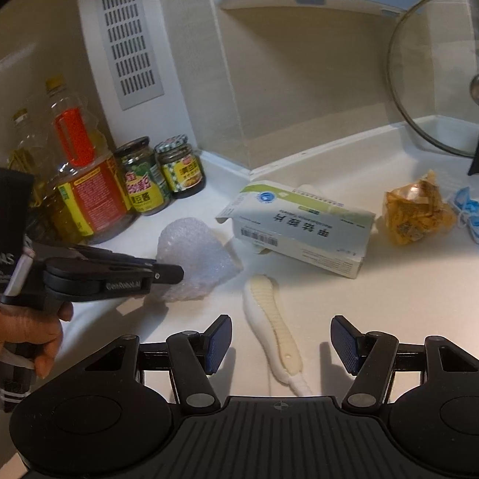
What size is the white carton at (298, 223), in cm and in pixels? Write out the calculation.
Physical span ≈ 13.6 cm
Edges: (232, 201), (367, 247)
Span in the image = √((367 − 232)² + (247 − 201)²) = 143 px
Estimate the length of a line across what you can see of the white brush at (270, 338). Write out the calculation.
Physical span ≈ 2.5 cm
Edges: (259, 343), (290, 332)
Span in the image = √((290 − 259)² + (343 − 332)²) = 33 px
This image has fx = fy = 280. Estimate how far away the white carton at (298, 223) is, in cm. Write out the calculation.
Depth = focal length × physical span ÷ span in the image = 280 × 13.6 ÷ 143 = 26.6 cm
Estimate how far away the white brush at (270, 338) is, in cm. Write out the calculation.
Depth = focal length × physical span ÷ span in the image = 280 × 2.5 ÷ 33 = 21.2 cm
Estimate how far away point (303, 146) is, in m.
0.348
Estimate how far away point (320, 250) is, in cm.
23.0
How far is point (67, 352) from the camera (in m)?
0.222
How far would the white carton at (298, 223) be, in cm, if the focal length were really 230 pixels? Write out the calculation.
Depth = focal length × physical span ÷ span in the image = 230 × 13.6 ÷ 143 = 21.9 cm
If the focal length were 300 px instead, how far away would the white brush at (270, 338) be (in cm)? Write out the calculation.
Depth = focal length × physical span ÷ span in the image = 300 × 2.5 ÷ 33 = 22.7 cm
